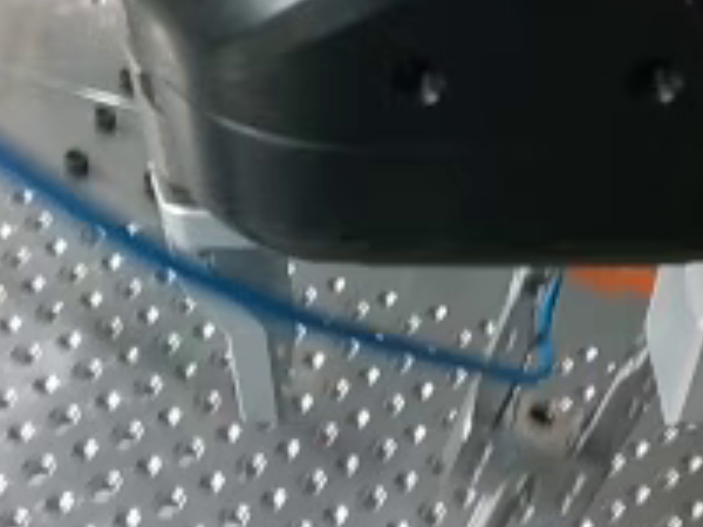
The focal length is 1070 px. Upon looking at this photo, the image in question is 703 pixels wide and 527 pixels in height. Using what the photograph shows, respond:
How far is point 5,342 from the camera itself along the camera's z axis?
1.166 ft

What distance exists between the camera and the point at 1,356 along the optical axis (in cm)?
35.2

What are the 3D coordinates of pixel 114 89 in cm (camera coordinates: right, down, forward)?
(-10.0, -7.3, 46.5)

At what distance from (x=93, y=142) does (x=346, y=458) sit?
0.177m

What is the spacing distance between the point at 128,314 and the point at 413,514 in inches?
4.79

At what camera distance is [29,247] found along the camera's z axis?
0.388 meters

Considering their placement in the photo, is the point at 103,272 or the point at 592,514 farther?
the point at 103,272

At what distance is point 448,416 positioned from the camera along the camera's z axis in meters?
0.368

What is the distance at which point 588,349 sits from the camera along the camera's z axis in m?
0.409

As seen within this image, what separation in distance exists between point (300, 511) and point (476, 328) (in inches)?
4.45

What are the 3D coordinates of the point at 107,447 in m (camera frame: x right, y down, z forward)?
(-0.076, 0.057, 0.332)

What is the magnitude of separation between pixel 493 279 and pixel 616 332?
0.174 feet

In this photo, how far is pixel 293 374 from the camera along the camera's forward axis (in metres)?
0.367

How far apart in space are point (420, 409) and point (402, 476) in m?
0.032

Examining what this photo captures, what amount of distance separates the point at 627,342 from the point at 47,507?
0.741 feet

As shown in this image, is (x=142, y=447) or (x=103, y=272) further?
(x=103, y=272)

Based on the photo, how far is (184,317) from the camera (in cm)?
37.8

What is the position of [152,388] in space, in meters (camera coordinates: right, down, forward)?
(-0.065, 0.041, 0.352)

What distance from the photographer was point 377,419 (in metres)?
0.361

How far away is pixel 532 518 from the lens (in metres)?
0.344
